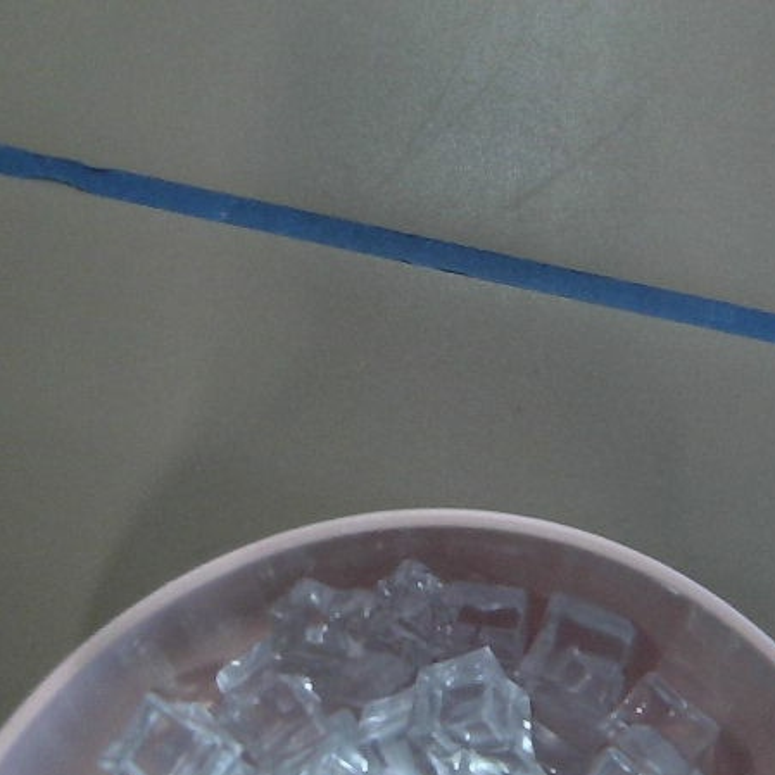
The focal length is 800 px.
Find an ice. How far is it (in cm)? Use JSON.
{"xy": [653, 703], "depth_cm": 20.1}
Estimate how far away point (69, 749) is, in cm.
17.4
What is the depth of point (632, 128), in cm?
27.6
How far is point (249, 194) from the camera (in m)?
0.265
